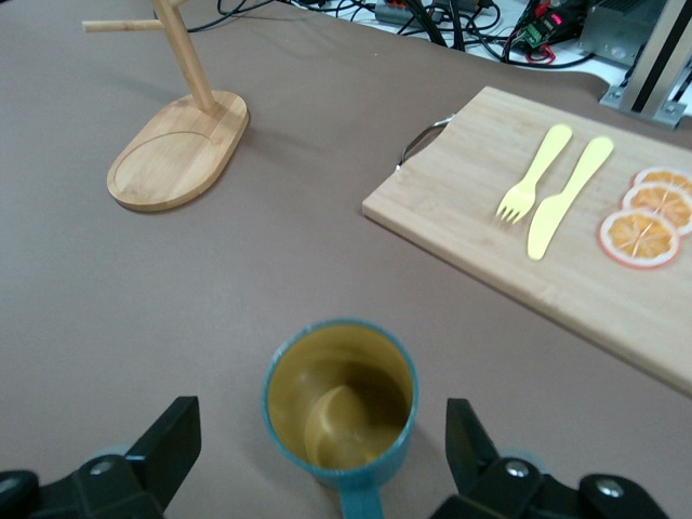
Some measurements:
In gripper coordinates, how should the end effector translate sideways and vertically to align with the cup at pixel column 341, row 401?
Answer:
Right 4 mm, then down 50 mm.
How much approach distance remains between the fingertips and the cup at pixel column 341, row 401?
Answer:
Roughly 136 mm.
